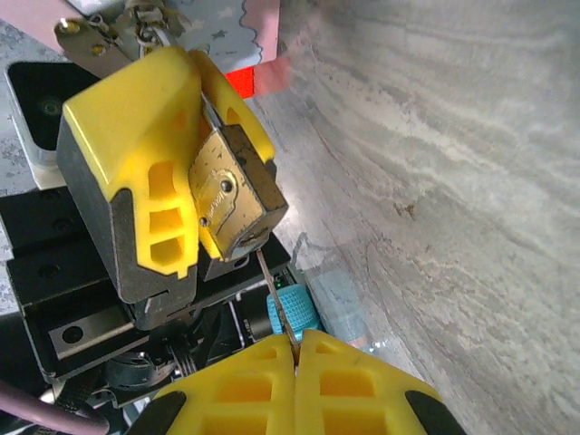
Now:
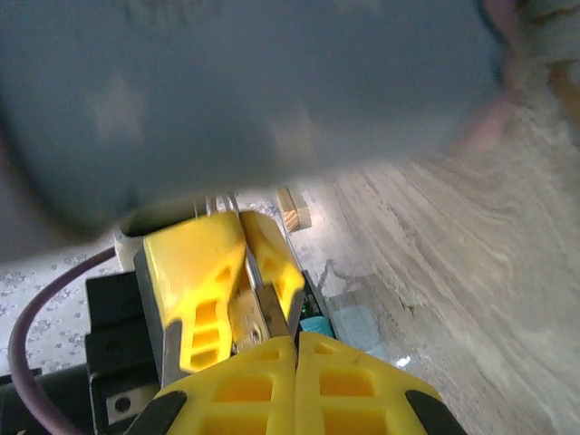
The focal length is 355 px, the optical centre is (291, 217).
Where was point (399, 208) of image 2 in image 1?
[394, 81]
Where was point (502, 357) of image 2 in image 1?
[545, 195]
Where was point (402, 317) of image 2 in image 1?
[398, 228]
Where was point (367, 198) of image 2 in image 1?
[352, 98]
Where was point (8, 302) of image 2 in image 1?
out of view
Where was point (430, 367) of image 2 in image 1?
[434, 272]
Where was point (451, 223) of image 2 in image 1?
[471, 45]
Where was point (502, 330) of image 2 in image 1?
[547, 154]
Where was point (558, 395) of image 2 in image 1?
out of view
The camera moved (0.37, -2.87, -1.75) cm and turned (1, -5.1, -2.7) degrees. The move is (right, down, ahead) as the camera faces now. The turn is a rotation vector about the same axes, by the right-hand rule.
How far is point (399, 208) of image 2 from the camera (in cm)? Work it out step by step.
In image 1: (394, 81)
Lens distortion: small
Without the rotation = (394, 81) rotated by (-1, 5.1, 2.7) degrees = (435, 90)
Shift in y = 90 - 208 = -118 px
Pixels from centre = 90 - 217 = -127 px
Depth = (focal length * move down - pixels from centre * move ahead) / shift = (355 * (-2.87) - (-127) * (-1.75)) / (-118) = (-1018.85 - 222.25) / (-118) = -1241.1 / (-118) = 10.5 cm
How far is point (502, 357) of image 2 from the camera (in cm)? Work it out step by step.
In image 1: (545, 195)
Lens distortion: small
Without the rotation = (545, 195) rotated by (-1, 5.1, 2.7) degrees = (597, 213)
Shift in y = 213 - 357 = -144 px
Pixels from centre = 213 - 217 = -4 px
Depth = (focal length * move down - pixels from centre * move ahead) / shift = (355 * (-2.87) - (-4) * (-1.75)) / (-144) = (-1018.85 - 7) / (-144) = -1025.85 / (-144) = 7.1 cm
